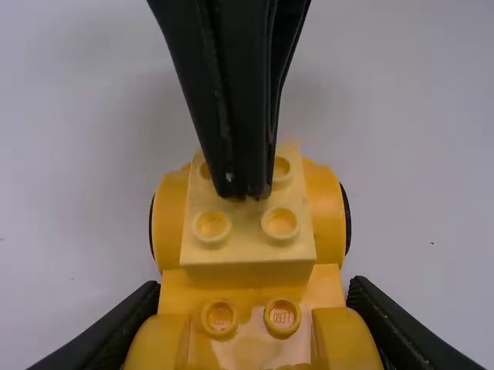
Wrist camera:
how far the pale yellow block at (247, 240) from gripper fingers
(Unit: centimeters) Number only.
3.4
